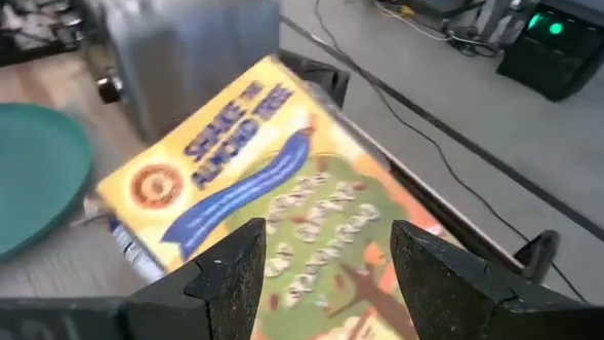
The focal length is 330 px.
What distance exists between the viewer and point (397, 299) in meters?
0.24

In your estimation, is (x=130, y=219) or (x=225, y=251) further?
(x=130, y=219)

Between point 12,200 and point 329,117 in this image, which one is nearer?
point 329,117

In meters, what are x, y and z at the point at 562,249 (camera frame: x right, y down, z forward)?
(1.131, 0.343, 1.428)

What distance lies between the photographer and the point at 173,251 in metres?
0.22

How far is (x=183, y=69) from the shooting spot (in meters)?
0.43

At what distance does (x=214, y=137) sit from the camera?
0.818 feet

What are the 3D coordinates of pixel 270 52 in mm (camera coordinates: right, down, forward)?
(-49, -179, 515)

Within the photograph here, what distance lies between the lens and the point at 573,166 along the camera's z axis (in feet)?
5.95

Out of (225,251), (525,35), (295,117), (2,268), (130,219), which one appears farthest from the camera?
(525,35)

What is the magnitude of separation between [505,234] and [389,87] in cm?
113.7

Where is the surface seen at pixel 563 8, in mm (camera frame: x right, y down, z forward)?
(1650, -1017, 2109)

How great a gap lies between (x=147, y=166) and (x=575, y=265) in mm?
1747

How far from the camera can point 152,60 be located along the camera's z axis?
39.7 centimetres

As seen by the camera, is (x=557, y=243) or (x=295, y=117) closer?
(x=295, y=117)

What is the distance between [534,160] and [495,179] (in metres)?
0.33

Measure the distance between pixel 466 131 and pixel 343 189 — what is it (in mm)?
1915

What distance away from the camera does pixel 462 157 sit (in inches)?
69.84

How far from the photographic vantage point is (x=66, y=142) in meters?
0.44

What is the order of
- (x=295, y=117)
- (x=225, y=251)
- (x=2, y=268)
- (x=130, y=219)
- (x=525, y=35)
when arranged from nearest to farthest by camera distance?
1. (x=225, y=251)
2. (x=130, y=219)
3. (x=295, y=117)
4. (x=2, y=268)
5. (x=525, y=35)

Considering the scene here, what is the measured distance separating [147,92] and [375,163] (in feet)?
1.01

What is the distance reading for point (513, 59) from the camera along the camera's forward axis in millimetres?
2398

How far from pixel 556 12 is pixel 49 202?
2.81 m
